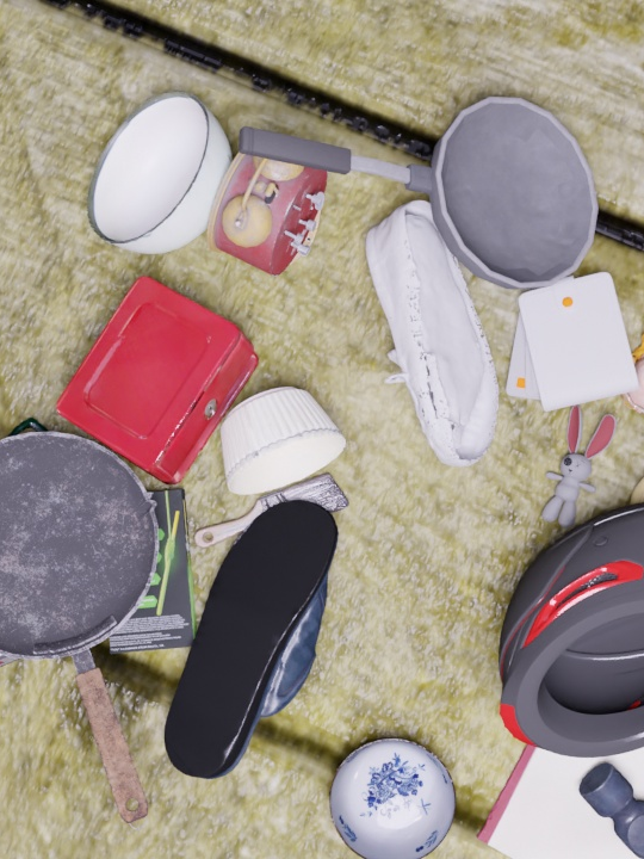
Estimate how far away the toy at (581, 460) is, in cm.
102.1
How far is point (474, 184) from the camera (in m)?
0.947
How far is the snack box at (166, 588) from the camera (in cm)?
104.0
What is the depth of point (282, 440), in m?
0.972
